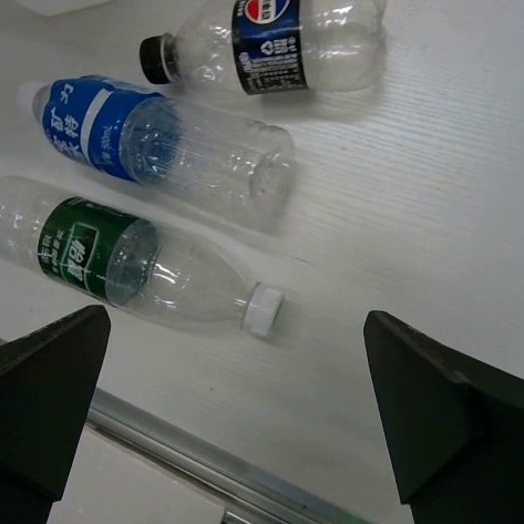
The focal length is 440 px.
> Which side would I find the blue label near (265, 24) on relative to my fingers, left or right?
right
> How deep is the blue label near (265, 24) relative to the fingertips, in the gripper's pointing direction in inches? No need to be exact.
7
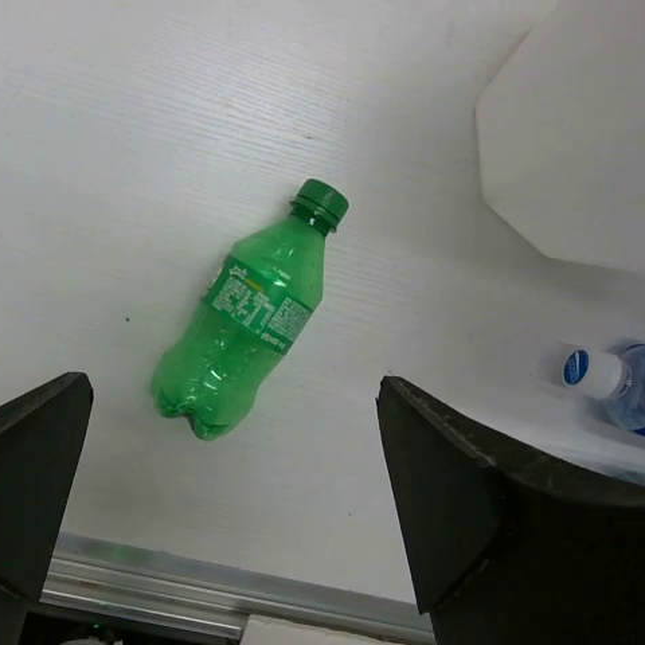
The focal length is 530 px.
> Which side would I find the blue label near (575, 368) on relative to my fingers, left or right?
right
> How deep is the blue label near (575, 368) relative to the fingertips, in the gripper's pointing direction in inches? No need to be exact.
5
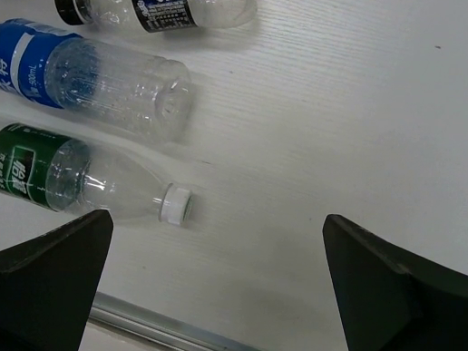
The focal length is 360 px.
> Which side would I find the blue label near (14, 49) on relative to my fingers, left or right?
left
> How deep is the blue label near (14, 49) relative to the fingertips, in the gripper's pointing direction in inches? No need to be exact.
6
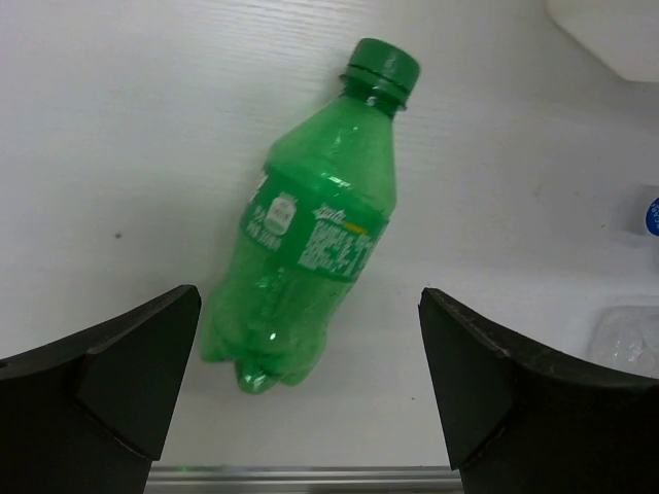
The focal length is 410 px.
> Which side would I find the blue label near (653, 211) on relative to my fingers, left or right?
right
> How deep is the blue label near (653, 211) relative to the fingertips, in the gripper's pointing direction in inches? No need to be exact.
3
